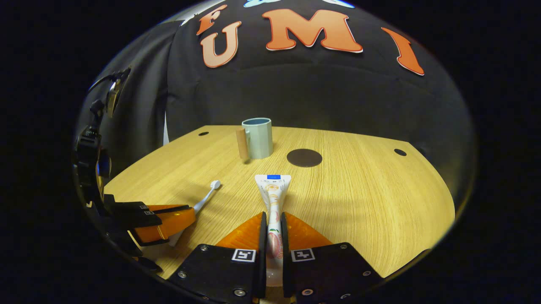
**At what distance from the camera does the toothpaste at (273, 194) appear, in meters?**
0.15

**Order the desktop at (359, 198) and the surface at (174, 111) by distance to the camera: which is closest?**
desktop at (359, 198)

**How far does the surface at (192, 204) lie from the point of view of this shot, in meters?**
0.21

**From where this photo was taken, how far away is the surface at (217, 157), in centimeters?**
36

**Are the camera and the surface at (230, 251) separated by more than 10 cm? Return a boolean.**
False

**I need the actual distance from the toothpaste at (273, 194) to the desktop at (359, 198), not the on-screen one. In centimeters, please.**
16

